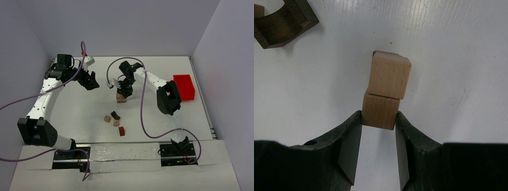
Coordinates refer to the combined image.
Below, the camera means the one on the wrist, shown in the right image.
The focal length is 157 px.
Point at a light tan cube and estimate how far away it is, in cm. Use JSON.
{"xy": [379, 112], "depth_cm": 13.3}
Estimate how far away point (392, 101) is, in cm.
12.9
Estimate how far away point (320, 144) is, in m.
0.070
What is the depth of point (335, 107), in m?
0.216
